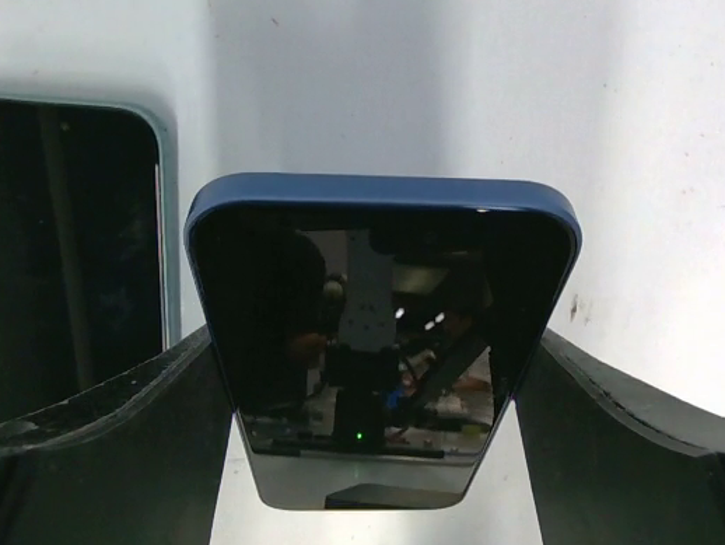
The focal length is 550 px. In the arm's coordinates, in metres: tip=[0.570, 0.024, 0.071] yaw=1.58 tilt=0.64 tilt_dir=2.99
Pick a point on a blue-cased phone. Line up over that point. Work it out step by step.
Blue-cased phone: pixel (382, 327)
Where the gripper would land: (375, 322)
Offset right in the image: about -0.003 m
Offset up in the image: about 0.014 m
Image right, in the arm's axes = (cos(yaw), sin(yaw)) = (cos(1.58), sin(1.58)) = (-0.009, 1.000)
Image up, in the arm's axes = (-sin(yaw), cos(yaw)) = (-1.000, -0.009)
Move = offset right * image right + offset up * image up = -0.003 * (-0.009, 1.000) + 0.014 * (-1.000, -0.009) = (-0.014, -0.003) m
Goal = tip + move = (0.570, 0.024) + (-0.014, -0.003) = (0.556, 0.021) m
Distance to move = sqrt((-0.014)^2 + (-0.003)^2) = 0.014 m
Lined up to begin with (within 0.02 m)? 0.014 < 0.02, so yes
